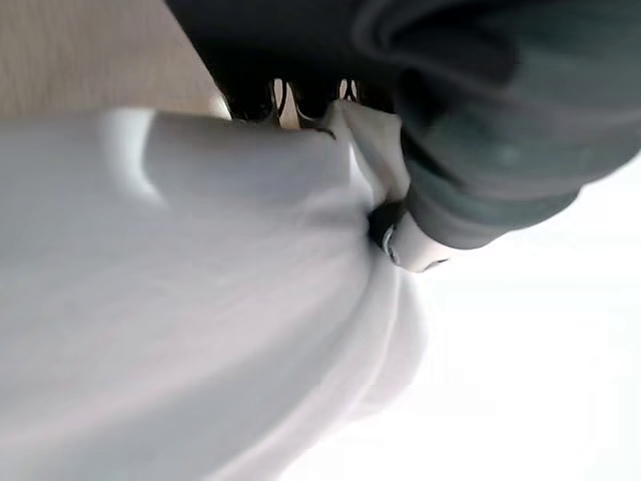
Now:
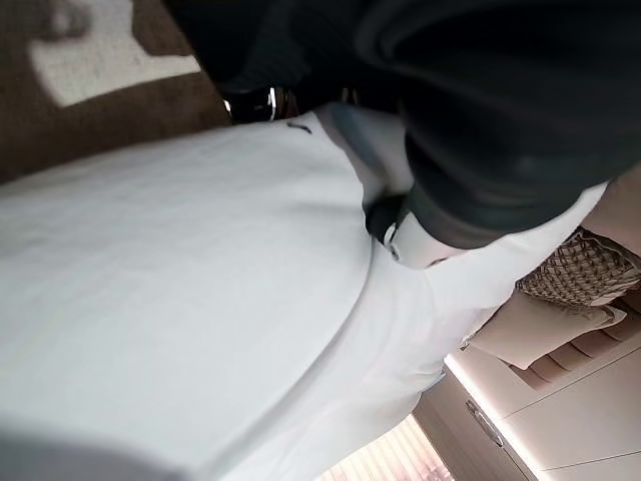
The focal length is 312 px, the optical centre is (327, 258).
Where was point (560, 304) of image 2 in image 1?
out of view
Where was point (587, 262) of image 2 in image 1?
out of view
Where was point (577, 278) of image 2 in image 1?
out of view
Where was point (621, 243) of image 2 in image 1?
out of view
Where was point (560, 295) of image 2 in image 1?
out of view
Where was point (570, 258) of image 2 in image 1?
out of view
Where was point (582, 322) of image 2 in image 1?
out of view
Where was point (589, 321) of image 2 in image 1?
out of view
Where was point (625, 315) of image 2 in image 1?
out of view
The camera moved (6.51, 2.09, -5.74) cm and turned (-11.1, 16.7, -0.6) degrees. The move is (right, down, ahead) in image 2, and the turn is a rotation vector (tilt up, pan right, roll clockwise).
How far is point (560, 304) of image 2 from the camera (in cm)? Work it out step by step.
Match in image 1: out of view, so can't triangulate
Estimated depth ≈ 117.5 cm
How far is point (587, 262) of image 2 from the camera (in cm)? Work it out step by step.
Match in image 1: out of view, so can't triangulate
Estimated depth ≈ 102.9 cm
